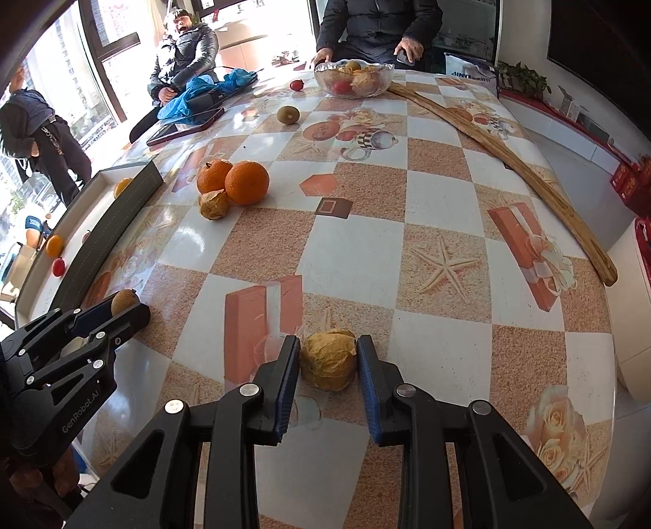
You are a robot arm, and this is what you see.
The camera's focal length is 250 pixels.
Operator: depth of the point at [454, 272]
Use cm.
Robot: I'd estimate 14 cm.
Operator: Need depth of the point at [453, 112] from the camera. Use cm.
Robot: Estimated at 25 cm.
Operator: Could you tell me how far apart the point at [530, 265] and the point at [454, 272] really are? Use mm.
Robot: It comes to 68 mm.
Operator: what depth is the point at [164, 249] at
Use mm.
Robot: About 183 mm.
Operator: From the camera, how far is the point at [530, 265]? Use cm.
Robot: The point at [530, 265] sits about 14 cm away.
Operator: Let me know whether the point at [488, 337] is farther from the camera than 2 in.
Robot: yep
